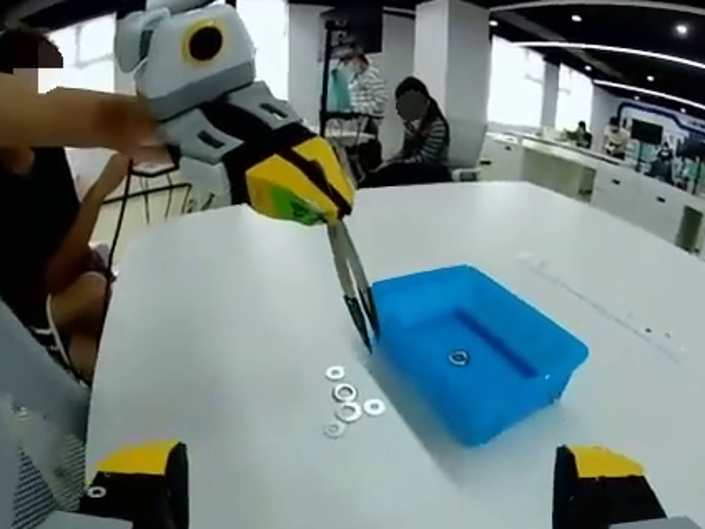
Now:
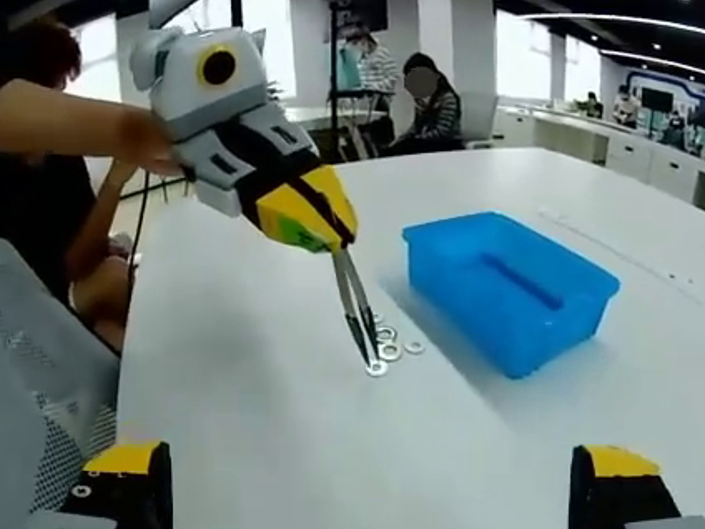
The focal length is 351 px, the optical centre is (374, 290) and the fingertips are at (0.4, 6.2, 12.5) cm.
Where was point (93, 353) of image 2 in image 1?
[63, 385]
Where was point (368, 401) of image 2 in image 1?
[325, 462]
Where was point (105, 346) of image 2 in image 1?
[75, 377]
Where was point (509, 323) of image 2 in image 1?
[471, 389]
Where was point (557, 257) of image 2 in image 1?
[528, 319]
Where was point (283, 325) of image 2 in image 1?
[255, 360]
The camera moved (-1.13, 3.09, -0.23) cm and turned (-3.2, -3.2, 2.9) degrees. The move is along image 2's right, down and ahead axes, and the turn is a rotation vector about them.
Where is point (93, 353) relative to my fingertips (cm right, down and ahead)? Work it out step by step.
Match in image 1: (63, 385)
Lens distortion: too large to triangulate
Depth by eye: about 22.6 cm
Right of the camera: about -24.0 cm
Down from the camera: about 5.4 cm
From the fingertips = (right, down, depth) - fingertips = (-24.0, 5.4, 22.6) - (0.4, 6.2, 12.5) = (-24.4, -0.8, 10.1) cm
Is that point where the fingertips would close? no
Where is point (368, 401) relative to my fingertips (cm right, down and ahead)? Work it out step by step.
Match in image 1: (325, 462)
Lens distortion: too large to triangulate
Depth by eye: about 21.8 cm
Right of the camera: about -0.4 cm
Down from the camera: about 7.1 cm
From the fingertips = (right, down, depth) - fingertips = (-0.4, 7.1, 21.8) - (0.4, 6.2, 12.5) = (-0.8, 0.9, 9.3) cm
Is that point where the fingertips would close? no
